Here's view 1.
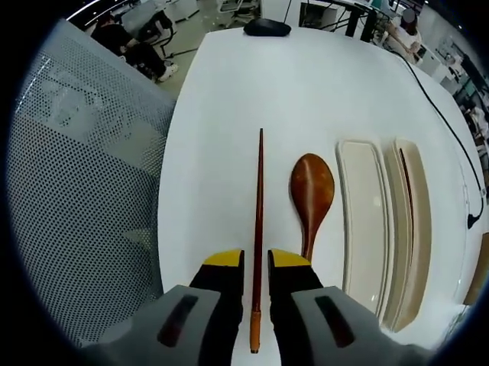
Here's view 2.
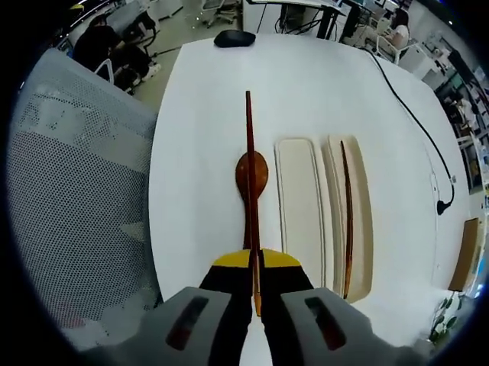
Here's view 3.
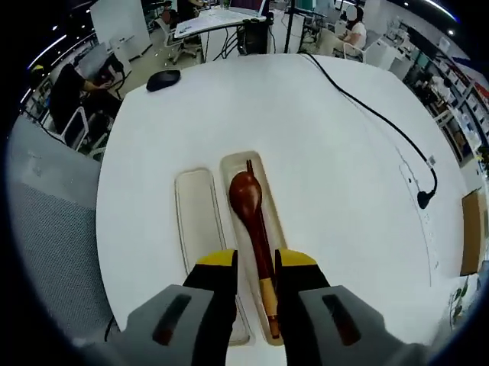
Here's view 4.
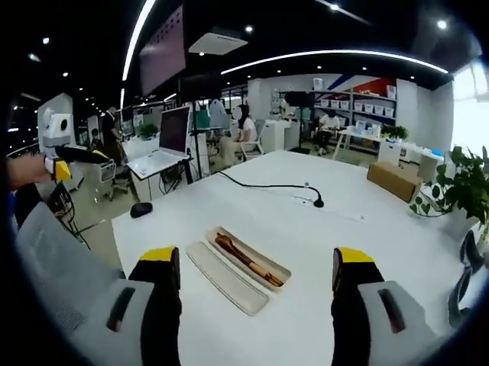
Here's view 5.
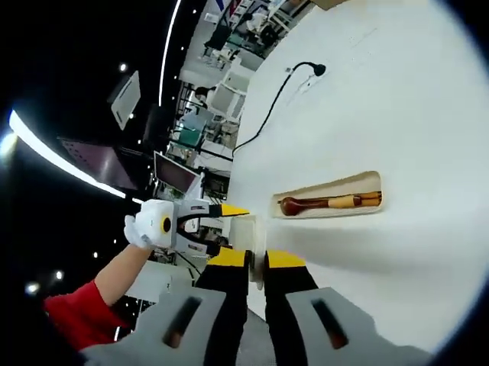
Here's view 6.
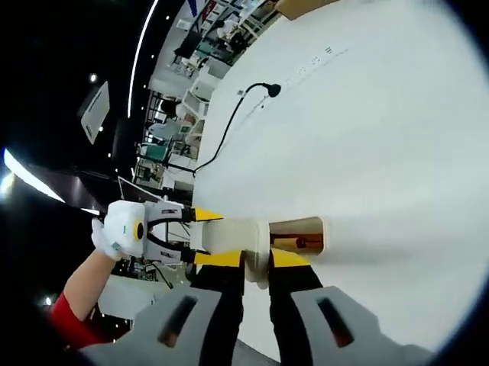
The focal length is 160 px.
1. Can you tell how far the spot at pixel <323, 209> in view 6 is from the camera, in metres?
0.200m
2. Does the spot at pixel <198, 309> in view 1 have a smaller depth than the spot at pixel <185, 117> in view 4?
yes
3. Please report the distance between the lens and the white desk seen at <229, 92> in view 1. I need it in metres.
0.183m
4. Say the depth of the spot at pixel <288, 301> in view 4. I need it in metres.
0.235m
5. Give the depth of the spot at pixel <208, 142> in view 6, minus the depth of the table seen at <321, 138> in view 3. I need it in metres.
0.451m
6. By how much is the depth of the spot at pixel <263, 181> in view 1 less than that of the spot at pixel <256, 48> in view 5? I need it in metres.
3.170m
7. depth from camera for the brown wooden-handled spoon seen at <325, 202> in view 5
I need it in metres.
0.234m
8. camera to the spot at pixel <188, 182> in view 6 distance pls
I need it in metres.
1.982m
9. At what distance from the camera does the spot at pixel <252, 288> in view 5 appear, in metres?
0.344m
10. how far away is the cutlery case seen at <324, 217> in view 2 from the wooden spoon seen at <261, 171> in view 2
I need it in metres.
0.100m
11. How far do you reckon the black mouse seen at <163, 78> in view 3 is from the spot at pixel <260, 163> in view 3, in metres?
0.342m
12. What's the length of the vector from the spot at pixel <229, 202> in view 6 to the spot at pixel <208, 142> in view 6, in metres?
0.382m
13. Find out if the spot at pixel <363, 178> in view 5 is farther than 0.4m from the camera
no
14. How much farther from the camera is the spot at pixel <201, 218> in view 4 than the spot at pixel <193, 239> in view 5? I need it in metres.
0.244m
